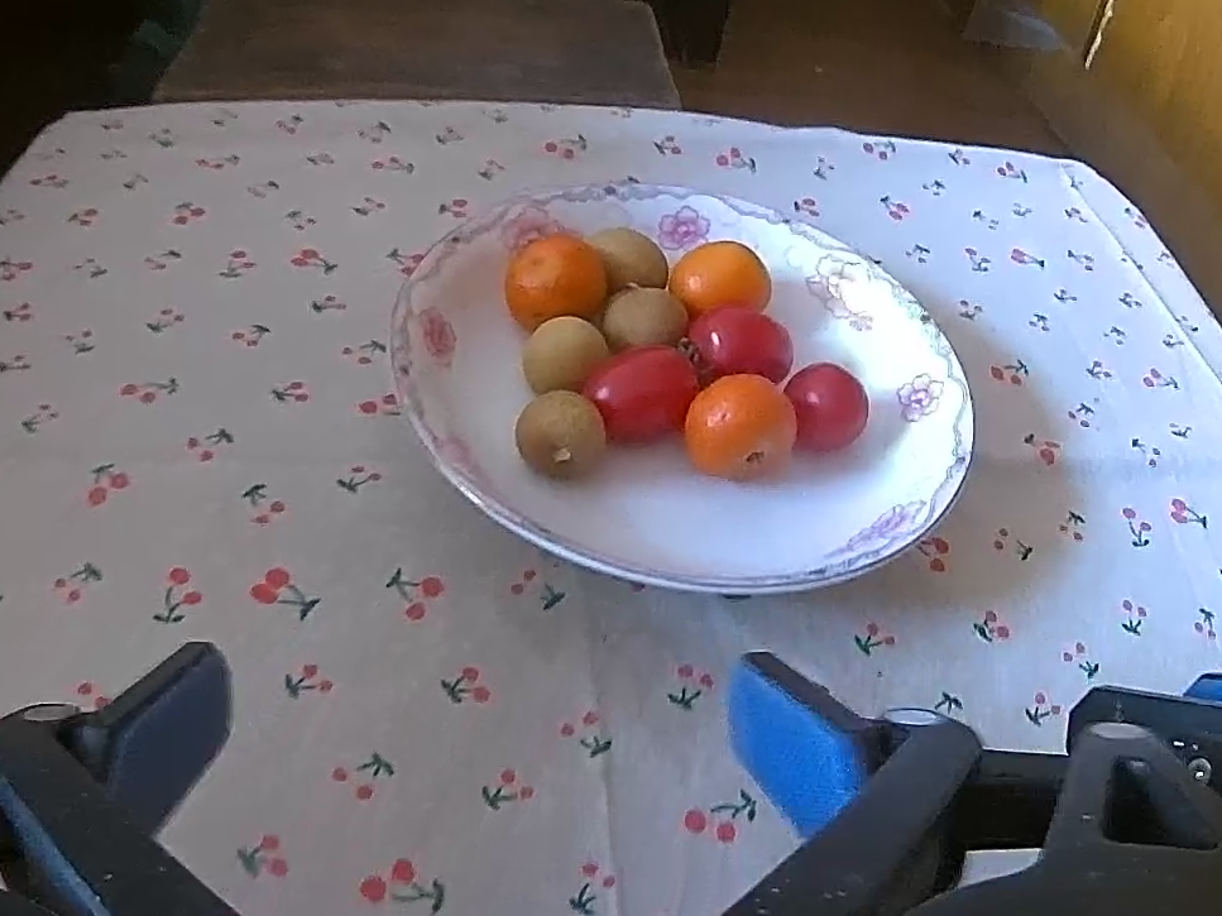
Q1. Does the width of the round brown fruit seen at (x=561, y=440) exceed 1 centimetre? Return a boolean.
A1. True

Q2. Measure the dark wooden stool seen at (x=259, y=41) to the round brown fruit seen at (x=561, y=440), straight line. [cm] A rough figure will do.
A2. 36 centimetres.

Q3. Which object has the greater depth, the dark wooden stool or the white flowered plate?
A3. The dark wooden stool.

